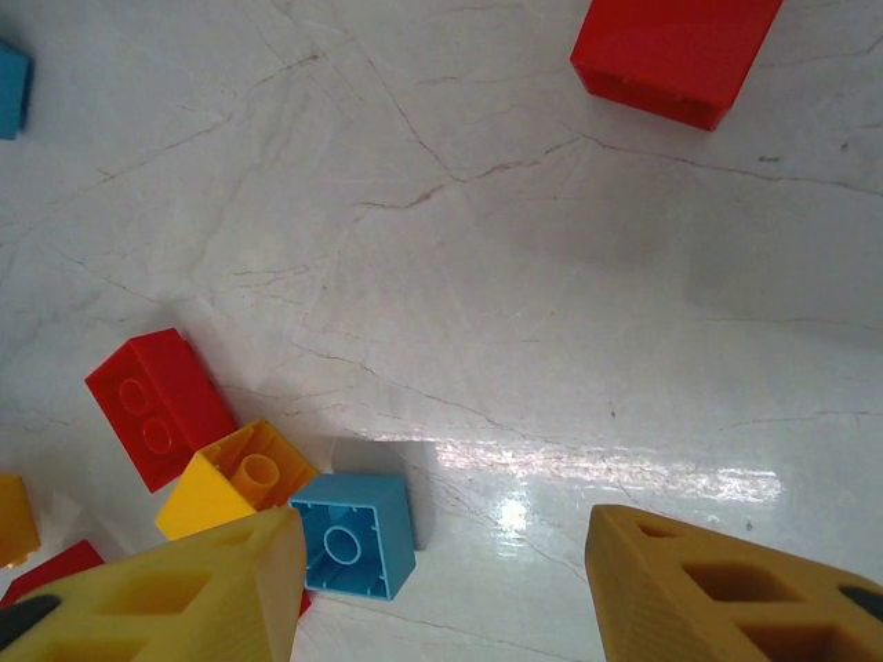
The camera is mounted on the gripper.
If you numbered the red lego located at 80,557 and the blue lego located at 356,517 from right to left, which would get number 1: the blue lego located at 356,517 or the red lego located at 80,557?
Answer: the blue lego
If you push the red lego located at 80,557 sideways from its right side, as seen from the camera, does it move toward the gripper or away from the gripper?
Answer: away from the gripper
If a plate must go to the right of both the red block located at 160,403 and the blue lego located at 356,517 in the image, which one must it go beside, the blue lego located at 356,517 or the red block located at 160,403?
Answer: the blue lego
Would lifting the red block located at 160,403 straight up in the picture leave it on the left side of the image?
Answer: yes
